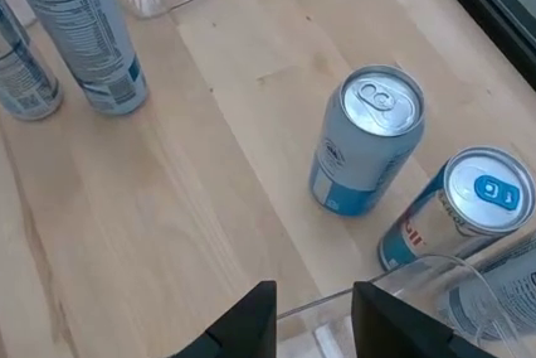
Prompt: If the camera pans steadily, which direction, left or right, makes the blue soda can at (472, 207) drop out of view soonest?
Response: left

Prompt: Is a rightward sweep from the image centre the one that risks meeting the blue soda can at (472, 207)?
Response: yes

